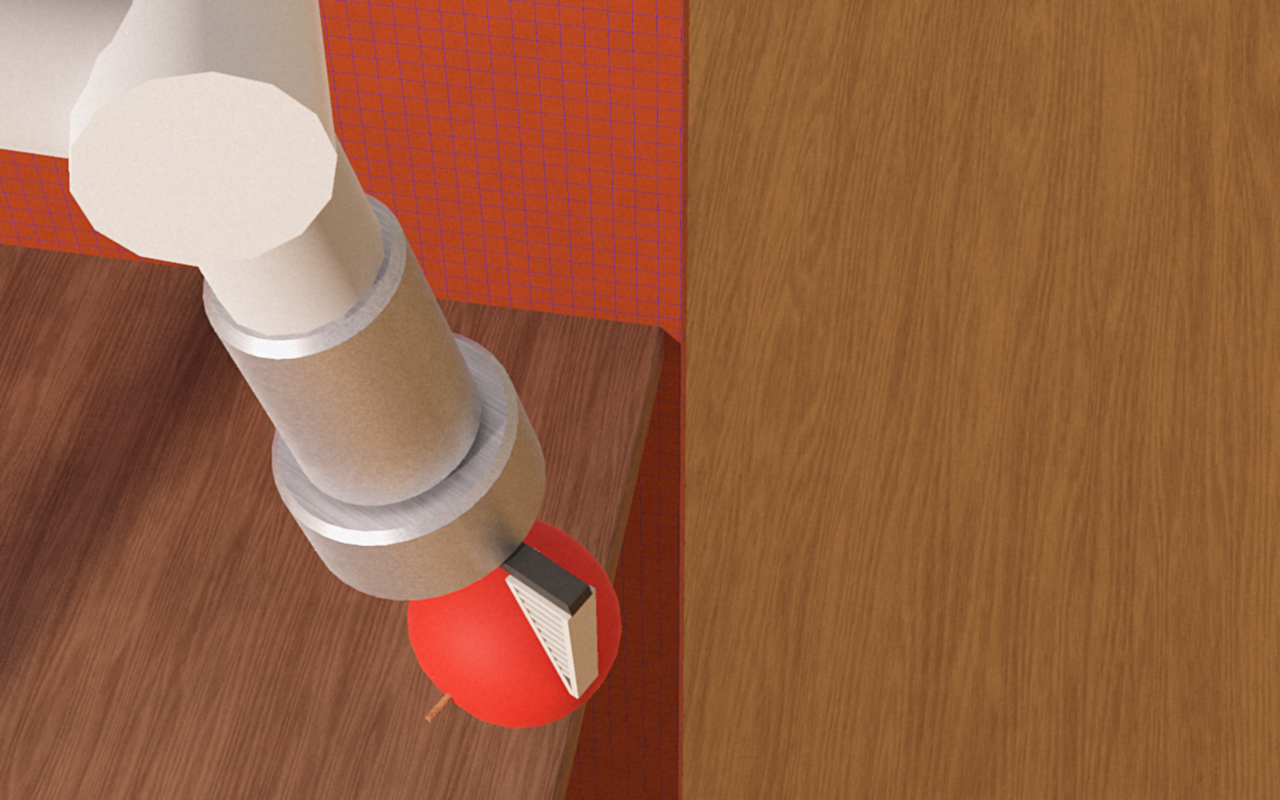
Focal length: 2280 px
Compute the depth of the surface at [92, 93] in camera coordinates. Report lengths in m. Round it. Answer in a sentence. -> The range from the camera to the surface at [92, 93] is 0.48 meters.
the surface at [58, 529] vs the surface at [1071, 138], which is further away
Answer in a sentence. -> Checking the surface at [58, 529] against the surface at [1071, 138], the farther from the camera turns out to be the surface at [1071, 138].
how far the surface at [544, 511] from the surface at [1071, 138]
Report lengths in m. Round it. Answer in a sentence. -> The surface at [544, 511] and the surface at [1071, 138] sit about 1.31 meters from each other.
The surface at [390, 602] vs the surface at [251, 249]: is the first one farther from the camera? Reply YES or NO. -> YES
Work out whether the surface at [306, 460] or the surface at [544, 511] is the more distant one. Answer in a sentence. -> Comparing the surface at [544, 511] and the surface at [306, 460], the more distant object is the surface at [544, 511].
